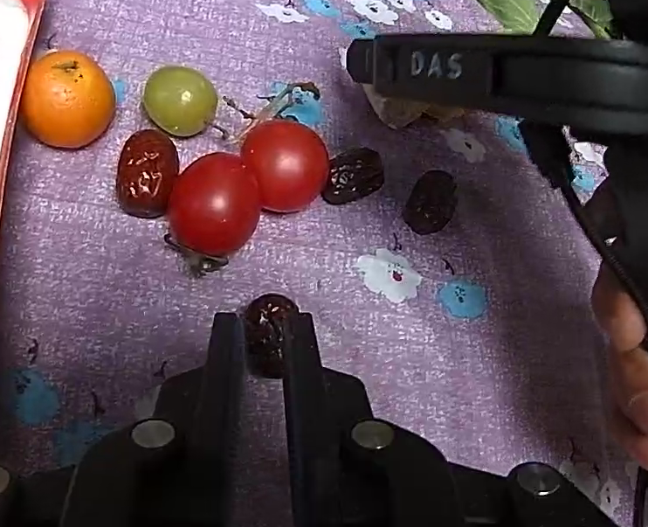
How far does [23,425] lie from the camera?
0.424ft

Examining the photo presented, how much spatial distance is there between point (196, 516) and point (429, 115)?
217 mm

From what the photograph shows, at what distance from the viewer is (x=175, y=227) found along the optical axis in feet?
0.533

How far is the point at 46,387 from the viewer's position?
0.138m

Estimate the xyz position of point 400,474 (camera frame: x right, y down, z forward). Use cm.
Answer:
(1.1, 3.0, 7.2)

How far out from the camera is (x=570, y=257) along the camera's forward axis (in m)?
0.242

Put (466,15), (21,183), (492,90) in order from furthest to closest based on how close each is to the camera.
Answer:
(466,15), (21,183), (492,90)

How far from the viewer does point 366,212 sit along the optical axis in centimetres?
21.1

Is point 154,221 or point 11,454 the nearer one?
point 11,454

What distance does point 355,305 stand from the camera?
0.188 m

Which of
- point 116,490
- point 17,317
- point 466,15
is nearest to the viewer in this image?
point 116,490

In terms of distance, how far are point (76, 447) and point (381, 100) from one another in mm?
182

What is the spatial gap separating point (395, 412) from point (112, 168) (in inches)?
5.06

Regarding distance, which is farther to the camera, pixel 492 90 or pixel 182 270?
pixel 182 270

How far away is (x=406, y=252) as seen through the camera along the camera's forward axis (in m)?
0.209

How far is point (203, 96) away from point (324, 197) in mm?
60

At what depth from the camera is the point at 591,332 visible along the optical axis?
0.224m

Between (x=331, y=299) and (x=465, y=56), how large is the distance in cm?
9.8

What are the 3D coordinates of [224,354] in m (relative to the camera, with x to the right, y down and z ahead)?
(-0.019, 0.018, 0.103)

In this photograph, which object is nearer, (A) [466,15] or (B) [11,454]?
(B) [11,454]

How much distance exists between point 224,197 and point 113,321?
0.051 metres

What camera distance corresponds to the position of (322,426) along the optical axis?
0.087 metres

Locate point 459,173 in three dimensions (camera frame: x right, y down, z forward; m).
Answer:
(0.063, -0.040, 0.241)
